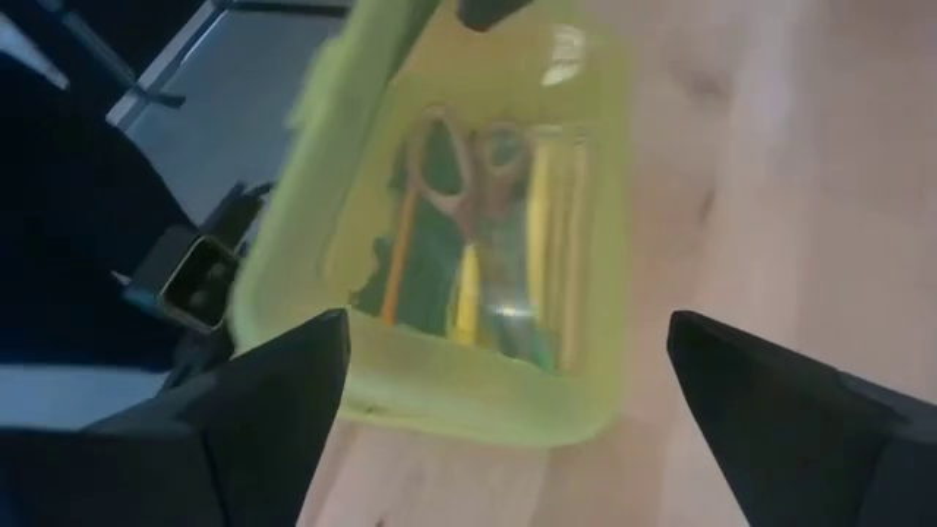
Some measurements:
Along the gripper's forward direction, how far do the fingertips have left to the scissors?
Measured along the approach axis, the fingertips are short of the scissors by 11.8 centimetres.
